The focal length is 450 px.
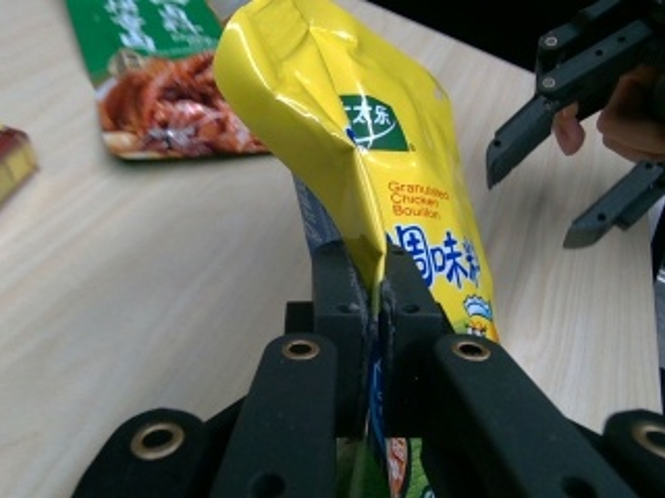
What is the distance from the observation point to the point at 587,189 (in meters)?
0.330

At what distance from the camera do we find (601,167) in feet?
1.159

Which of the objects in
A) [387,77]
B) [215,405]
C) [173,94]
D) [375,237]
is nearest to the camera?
[375,237]

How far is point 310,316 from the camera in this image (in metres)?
0.087

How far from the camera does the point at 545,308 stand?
0.248 metres

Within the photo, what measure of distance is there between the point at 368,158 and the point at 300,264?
11.9cm

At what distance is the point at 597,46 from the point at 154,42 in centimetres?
26.5

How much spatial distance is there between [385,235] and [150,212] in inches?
6.43

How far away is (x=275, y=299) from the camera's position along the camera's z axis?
0.212 metres

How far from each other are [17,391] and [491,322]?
0.562 feet

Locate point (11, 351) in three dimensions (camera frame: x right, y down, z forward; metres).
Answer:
(-0.125, 0.040, 0.170)

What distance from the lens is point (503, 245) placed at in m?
0.272

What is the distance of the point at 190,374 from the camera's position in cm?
18.1

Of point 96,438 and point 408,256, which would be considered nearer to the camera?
point 408,256

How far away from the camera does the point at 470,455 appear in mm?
60

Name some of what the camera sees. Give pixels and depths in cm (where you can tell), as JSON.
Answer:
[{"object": "pouch", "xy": [366, 156]}, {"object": "worktop", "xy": [136, 272], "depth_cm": 20.4}]

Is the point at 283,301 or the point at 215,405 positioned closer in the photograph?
the point at 215,405

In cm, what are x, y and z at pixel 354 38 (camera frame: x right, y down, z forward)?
(0.7, -6.5, 13.9)
